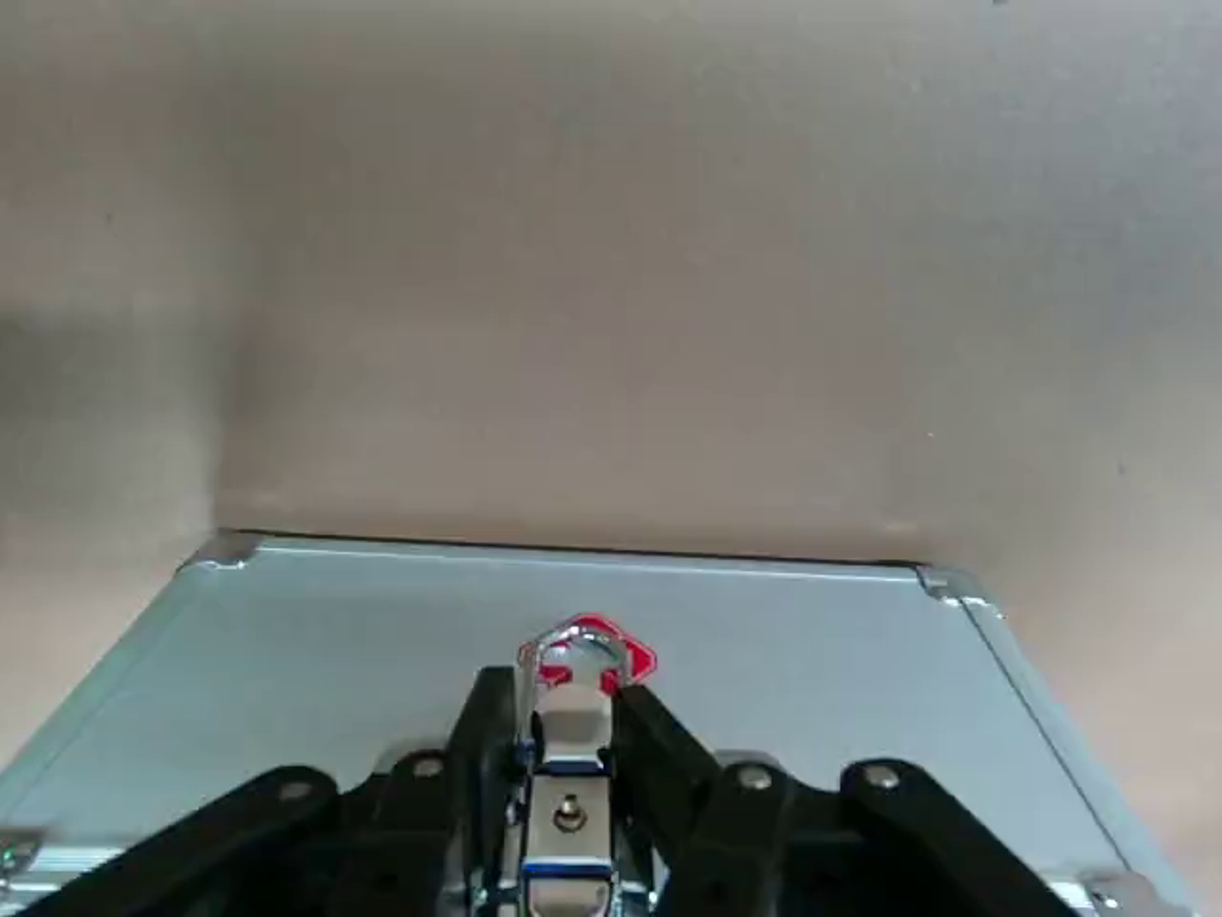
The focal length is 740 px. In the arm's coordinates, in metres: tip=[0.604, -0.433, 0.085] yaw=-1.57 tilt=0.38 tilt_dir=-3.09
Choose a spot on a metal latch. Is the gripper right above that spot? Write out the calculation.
Metal latch: at (569, 812)
Going straight down, the gripper lands at: (575, 709)
Offset right in the image ≈ 0.000 m
Offset up in the image ≈ -0.003 m
Image right, in the arm's axes = (cos(yaw), sin(yaw)) = (cos(-1.57), sin(-1.57)) = (0.001, -1.000)
Image up, in the arm's axes = (-sin(yaw), cos(yaw)) = (1.000, 0.001)
Move = offset right × image right + offset up × image up = 0.000 × (0.001, -1.000) + (-0.003) × (1.000, 0.001) = (-0.003, 0.000) m
Target = tip + move = (0.604, -0.433) + (-0.003, 0.000) = (0.601, -0.433) m
Distance to move = √((-0.003)² + 0.000²) = 0.003 m
Lined up (within 0.02 m)? 0.003 < 0.02, so yes
